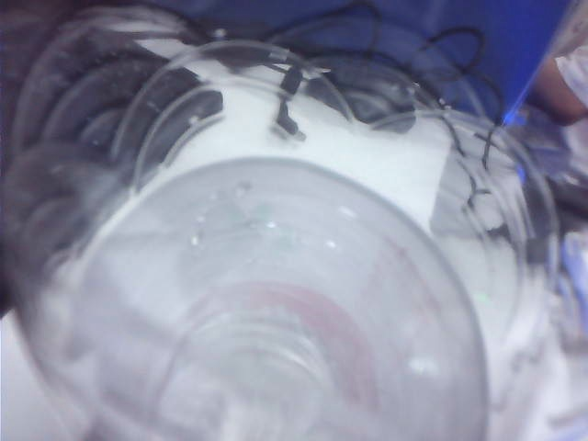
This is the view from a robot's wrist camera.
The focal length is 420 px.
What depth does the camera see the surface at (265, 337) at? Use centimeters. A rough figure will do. 21 centimeters
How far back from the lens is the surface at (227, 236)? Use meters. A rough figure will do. 0.24 meters
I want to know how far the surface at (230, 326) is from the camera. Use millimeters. 207 millimeters
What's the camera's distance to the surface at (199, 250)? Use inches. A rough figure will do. 9 inches
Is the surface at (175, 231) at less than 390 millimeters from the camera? Yes
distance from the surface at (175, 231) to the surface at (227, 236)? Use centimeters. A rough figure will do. 3 centimeters
